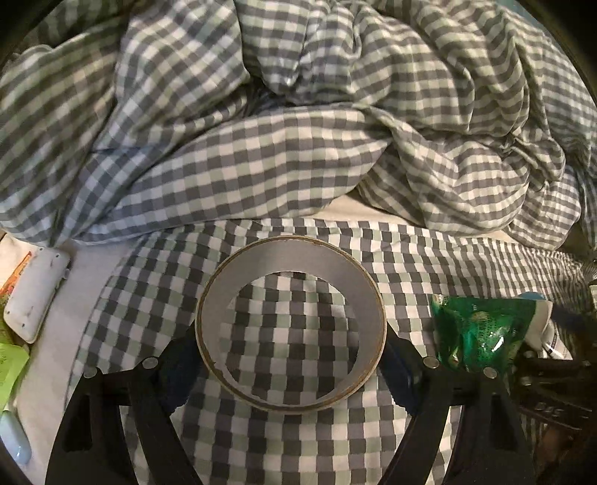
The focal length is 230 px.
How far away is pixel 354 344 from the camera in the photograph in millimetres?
134

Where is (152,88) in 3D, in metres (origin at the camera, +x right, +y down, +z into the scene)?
(-0.095, -0.115, 0.105)

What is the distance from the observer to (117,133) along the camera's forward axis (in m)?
0.112

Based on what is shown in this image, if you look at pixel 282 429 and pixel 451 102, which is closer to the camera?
pixel 282 429

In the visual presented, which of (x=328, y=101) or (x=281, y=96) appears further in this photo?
(x=281, y=96)

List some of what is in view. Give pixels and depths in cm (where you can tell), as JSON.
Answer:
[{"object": "checked bed sheet", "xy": [392, 261], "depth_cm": 17.3}, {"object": "tape roll", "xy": [291, 328], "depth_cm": 14.1}, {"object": "crinkly green packet", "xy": [481, 332]}]

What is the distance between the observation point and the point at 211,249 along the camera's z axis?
6.41 inches

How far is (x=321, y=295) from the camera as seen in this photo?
156 millimetres

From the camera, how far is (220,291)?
0.107 meters

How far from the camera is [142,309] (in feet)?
0.415

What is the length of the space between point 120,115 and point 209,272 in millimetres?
137

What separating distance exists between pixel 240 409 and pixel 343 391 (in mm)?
66

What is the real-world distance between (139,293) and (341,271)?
0.132m

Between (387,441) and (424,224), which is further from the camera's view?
(424,224)

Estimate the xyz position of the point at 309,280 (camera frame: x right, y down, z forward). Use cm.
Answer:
(1.4, 1.8, 16.3)

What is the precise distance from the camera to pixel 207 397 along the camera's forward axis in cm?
10.7

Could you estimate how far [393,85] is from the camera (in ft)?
0.475

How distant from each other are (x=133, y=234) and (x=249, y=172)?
0.361ft
